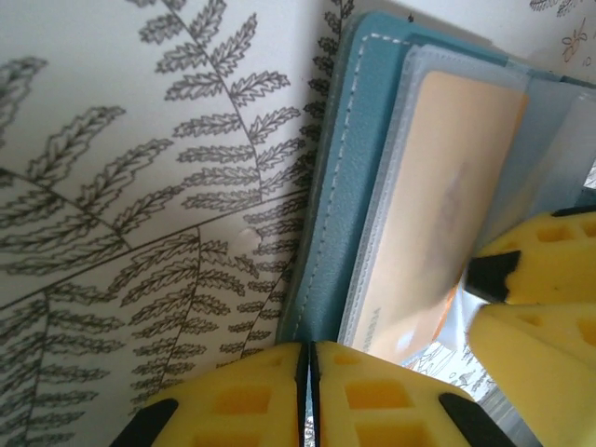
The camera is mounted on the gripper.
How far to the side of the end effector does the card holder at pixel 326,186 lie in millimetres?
Right 3 mm.

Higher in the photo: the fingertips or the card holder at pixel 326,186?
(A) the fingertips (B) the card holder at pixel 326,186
B

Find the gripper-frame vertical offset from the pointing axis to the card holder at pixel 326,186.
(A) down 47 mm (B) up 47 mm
B

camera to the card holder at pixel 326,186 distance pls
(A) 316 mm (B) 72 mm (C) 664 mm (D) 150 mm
B

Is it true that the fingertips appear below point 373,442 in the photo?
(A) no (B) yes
A

